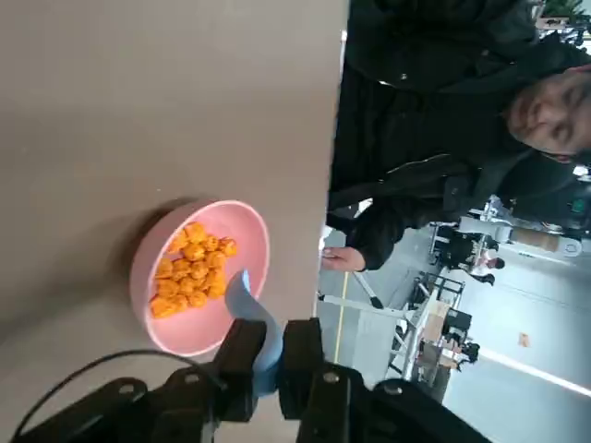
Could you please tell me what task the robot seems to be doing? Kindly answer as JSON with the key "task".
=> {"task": "using a held blue-grey utensil to scoop or stir the orange pieces in a bowl"}
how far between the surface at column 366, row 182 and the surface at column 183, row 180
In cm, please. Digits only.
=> 66.5
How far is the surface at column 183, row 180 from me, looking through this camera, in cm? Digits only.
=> 31.4
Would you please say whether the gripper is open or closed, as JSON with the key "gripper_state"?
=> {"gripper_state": "closed"}
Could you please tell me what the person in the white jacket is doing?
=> The person's jacket is actually black rather than white, and they are beside the table with a hand near its edge.
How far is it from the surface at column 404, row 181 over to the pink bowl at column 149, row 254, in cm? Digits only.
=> 73.5
